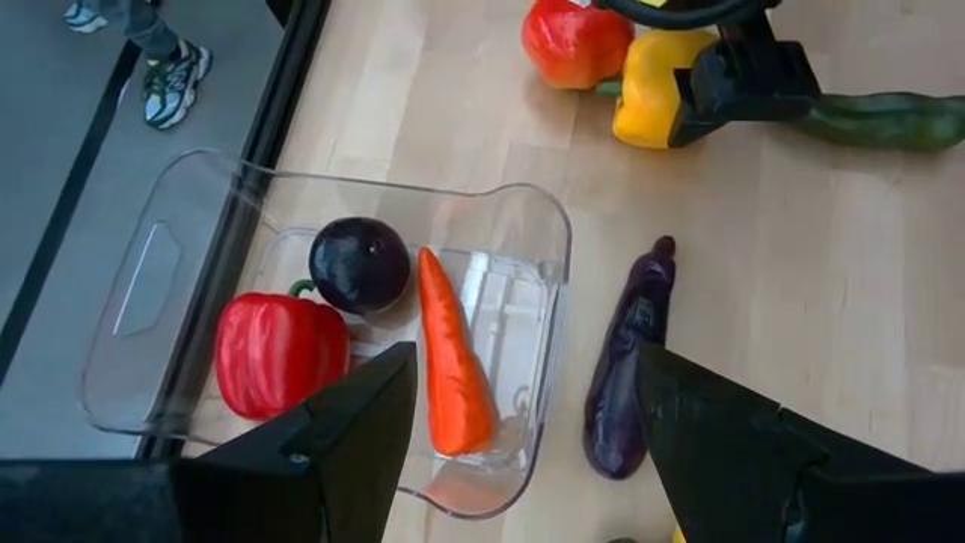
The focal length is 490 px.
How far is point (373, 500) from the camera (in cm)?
7.6
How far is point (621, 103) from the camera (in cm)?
33.6
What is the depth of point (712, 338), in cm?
32.7
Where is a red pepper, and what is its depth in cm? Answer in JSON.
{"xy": [279, 350], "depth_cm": 29.2}
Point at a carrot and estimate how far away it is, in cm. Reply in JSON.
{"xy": [451, 362], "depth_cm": 31.3}
